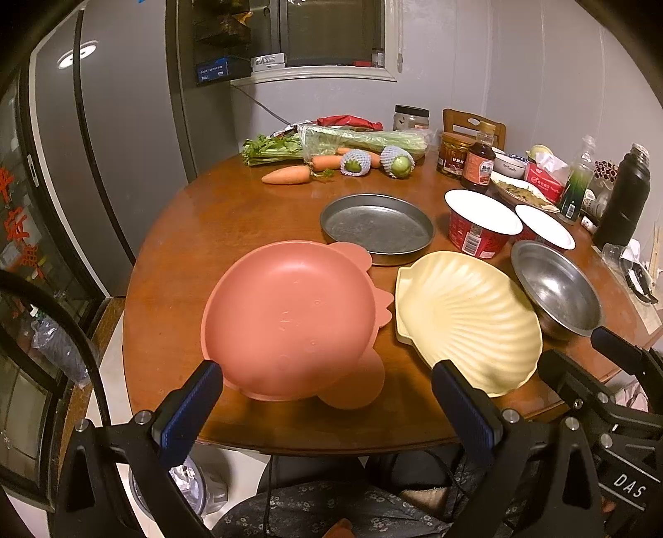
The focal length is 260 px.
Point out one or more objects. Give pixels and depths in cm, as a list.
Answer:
- pink plate (289,318): 20.7 cm

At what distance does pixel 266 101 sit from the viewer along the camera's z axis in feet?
3.611

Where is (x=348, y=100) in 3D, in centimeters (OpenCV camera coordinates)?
(10.9, -105.5, 113.1)

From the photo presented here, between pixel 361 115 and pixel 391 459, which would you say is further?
pixel 361 115

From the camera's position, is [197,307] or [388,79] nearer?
[197,307]

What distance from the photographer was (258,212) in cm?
35.1

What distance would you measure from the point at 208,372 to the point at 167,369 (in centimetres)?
12.3

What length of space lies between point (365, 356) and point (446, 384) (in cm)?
7.3

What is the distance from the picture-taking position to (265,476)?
314mm

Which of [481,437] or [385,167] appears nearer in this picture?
[481,437]

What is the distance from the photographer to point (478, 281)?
0.746 feet

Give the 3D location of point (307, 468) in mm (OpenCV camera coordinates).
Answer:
(-31, 258, 298)

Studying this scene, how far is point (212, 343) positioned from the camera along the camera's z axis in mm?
169

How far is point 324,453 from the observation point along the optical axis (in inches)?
5.44

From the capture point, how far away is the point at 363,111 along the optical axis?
3.888 feet

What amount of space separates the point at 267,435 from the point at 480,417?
0.437ft

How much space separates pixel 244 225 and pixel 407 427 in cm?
30.3

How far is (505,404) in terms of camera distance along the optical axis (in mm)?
152
